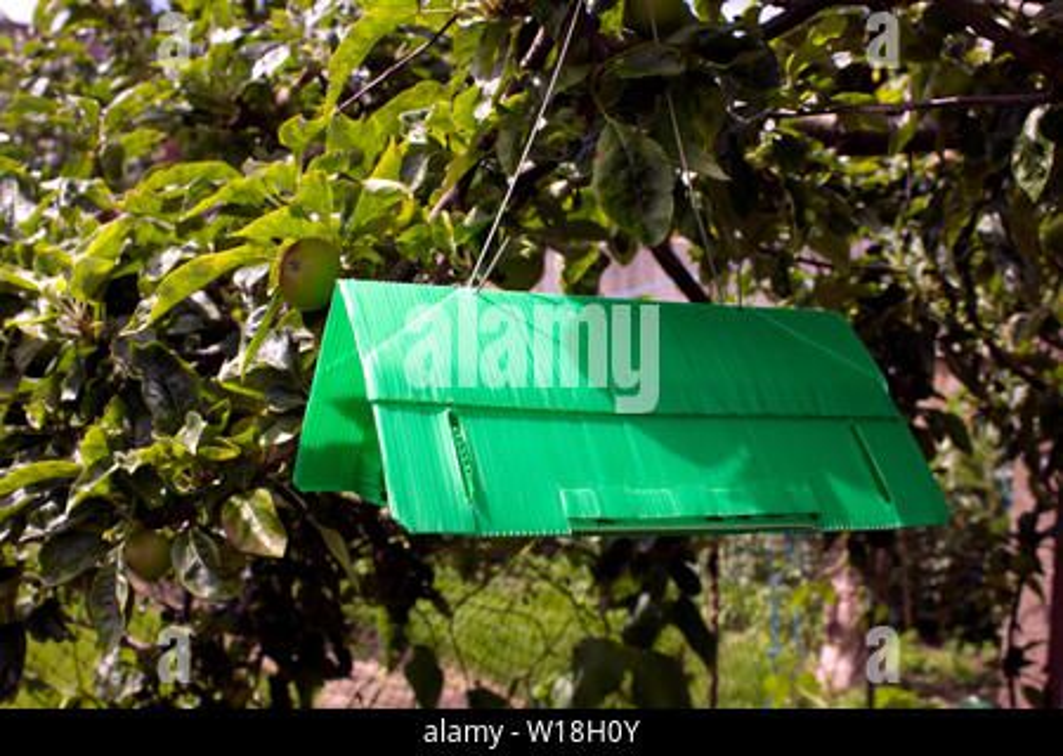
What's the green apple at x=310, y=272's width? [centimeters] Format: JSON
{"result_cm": 3.9}
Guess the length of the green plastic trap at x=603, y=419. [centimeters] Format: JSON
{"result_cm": 30.4}
